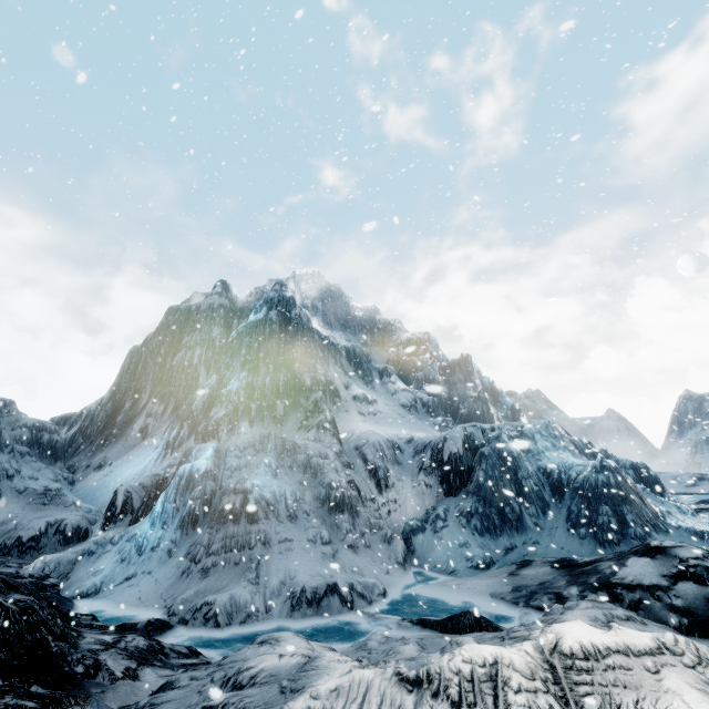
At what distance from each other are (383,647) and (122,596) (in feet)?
25.5

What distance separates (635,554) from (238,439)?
1817cm

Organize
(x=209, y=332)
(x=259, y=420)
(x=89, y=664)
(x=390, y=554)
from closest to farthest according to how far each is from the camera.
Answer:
(x=89, y=664), (x=390, y=554), (x=259, y=420), (x=209, y=332)

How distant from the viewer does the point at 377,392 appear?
101 feet

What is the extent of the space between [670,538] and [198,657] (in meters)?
13.1

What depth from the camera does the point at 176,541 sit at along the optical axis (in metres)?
10.8

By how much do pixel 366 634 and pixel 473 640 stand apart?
3.10 metres

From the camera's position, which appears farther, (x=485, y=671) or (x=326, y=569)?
(x=326, y=569)

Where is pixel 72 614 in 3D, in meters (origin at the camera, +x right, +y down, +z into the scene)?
(-5.14, 4.73, 6.46)

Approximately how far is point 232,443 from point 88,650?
16.2 meters

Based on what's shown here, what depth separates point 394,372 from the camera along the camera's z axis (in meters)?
34.2

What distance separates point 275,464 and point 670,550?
11.2 m

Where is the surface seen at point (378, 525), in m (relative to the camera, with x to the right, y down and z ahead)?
(0.85, 6.10, 12.63)

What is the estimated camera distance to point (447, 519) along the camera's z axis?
13352mm

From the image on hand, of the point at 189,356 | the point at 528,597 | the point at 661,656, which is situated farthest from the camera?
the point at 189,356

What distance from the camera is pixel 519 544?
39.0 ft

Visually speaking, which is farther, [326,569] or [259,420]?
[259,420]

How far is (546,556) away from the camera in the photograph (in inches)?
438

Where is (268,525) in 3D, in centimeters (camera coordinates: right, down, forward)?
(-254, 506, 1048)

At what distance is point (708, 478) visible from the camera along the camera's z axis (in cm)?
4931

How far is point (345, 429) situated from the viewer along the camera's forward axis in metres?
21.5

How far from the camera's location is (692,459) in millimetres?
76250

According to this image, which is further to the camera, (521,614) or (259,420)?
(259,420)
